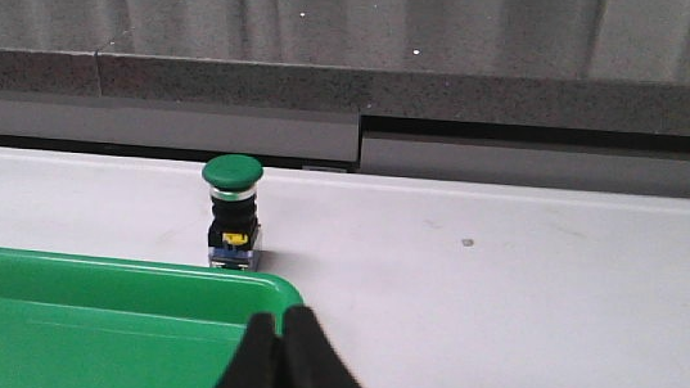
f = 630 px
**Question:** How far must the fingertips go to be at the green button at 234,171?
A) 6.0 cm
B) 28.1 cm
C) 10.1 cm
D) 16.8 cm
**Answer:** B

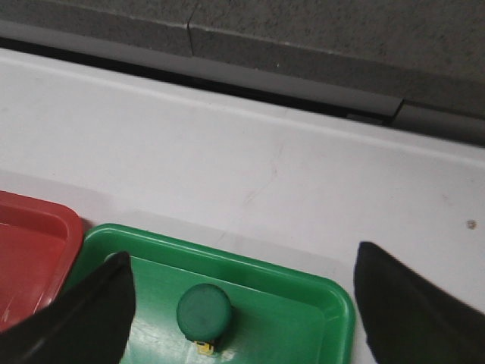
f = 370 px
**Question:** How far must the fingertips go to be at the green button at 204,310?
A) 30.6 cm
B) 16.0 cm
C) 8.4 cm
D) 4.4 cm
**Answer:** B

